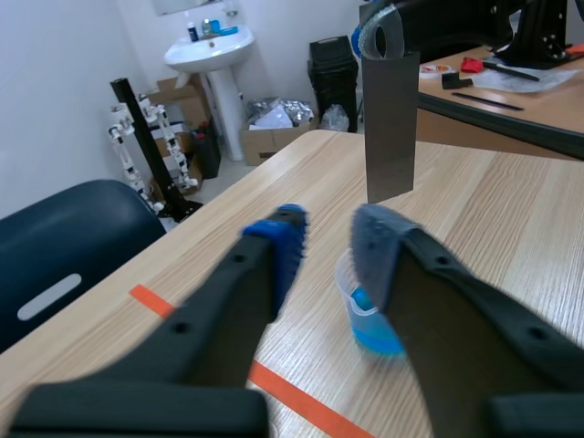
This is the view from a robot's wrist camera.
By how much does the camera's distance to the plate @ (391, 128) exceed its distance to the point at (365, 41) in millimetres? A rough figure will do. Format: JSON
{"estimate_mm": 45}
